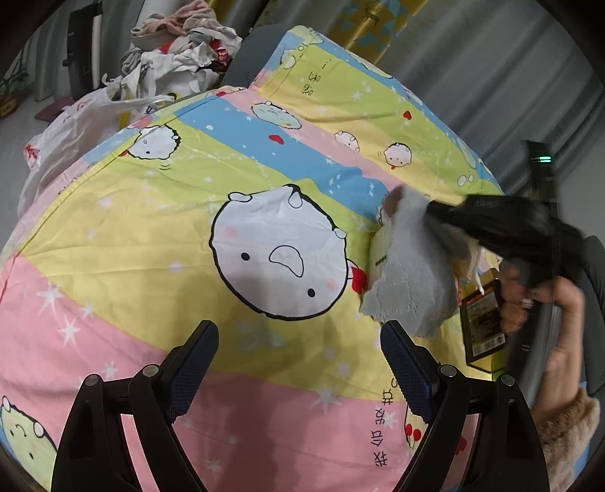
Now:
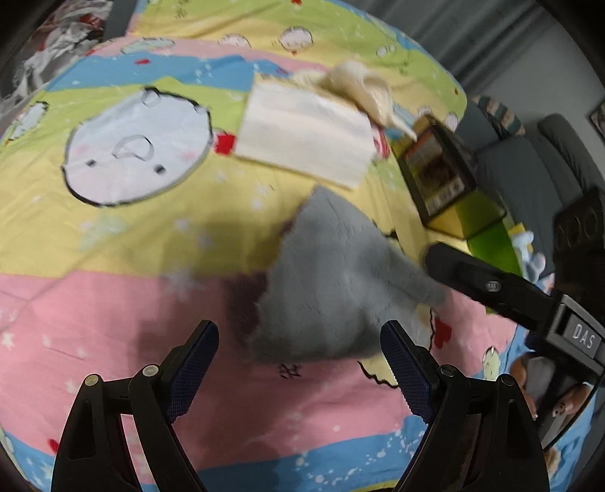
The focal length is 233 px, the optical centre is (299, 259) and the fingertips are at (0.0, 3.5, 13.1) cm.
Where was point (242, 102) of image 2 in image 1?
[368, 234]
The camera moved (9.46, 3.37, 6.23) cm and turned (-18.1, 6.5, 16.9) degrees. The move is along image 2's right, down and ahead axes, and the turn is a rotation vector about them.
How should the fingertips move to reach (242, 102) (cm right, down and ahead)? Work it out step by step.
In image 1: (368, 234)
Lens distortion: too large to triangulate
Depth ≈ 22.0 cm
Right of the camera ≈ -6.6 cm
Down from the camera ≈ -18.1 cm
Offset = (right, down, depth) − fingertips = (-6.6, -18.1, 22.0) − (0.0, 3.5, 13.1) = (-6.6, -21.6, 8.9) cm
Between the fingers? no
